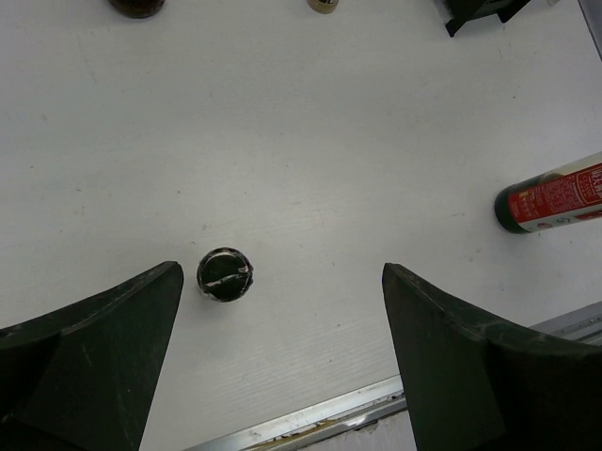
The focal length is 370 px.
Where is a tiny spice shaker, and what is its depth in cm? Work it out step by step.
Position in the image: (562, 196)
Endpoints: (545, 173), (563, 224)
Apparent span = sqrt((563 - 545)^2 + (224 - 173)^2) = 54 px
Actual span: about 5.9 cm
Depth = focal length * actual span / apparent span = 370 * 5.9 / 54 = 40.4 cm
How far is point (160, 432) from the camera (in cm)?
33.8
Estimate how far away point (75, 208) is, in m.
0.357
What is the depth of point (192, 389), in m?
0.351
